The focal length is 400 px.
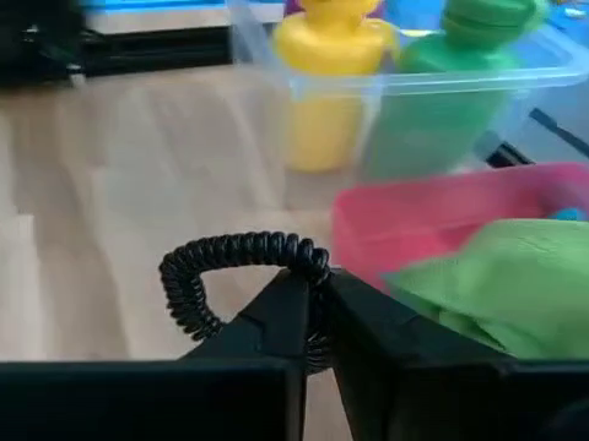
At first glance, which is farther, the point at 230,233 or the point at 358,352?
the point at 230,233

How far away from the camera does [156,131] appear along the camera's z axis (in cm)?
35.6

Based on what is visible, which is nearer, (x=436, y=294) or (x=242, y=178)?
(x=436, y=294)

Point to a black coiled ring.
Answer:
[238,272]

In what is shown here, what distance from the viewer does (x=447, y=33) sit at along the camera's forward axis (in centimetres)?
26.9

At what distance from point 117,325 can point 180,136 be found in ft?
0.585

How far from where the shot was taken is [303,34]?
0.900 feet

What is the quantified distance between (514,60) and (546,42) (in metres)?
0.038

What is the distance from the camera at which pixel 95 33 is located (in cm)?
41.3

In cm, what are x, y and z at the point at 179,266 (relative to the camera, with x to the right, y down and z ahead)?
(-3.3, 1.3, 11.5)

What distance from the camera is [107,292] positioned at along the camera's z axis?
0.256 m

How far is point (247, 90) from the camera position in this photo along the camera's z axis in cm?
40.9

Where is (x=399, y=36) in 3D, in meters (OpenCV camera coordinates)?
(0.073, -0.129, 0.291)

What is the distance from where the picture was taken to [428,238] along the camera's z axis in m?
0.302

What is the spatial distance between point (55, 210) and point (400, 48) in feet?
0.893

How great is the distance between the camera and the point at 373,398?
7.1cm

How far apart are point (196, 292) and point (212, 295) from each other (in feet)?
0.488

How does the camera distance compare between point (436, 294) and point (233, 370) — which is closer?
point (233, 370)
